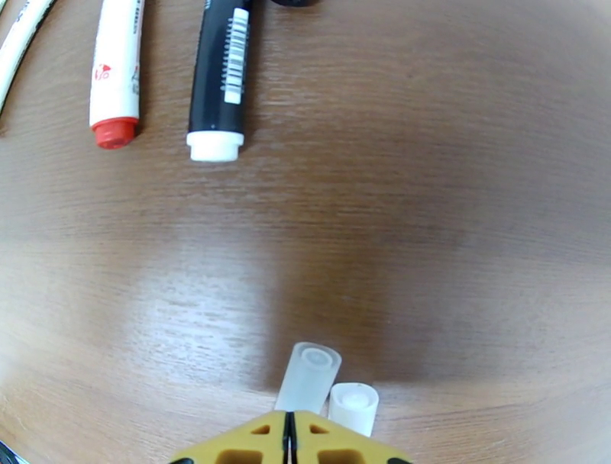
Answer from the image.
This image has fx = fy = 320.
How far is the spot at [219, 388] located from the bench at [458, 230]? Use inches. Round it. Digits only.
4
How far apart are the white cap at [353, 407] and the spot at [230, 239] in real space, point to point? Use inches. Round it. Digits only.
3
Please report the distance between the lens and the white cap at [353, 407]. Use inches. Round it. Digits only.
4
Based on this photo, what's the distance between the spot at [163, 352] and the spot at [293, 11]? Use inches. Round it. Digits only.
5
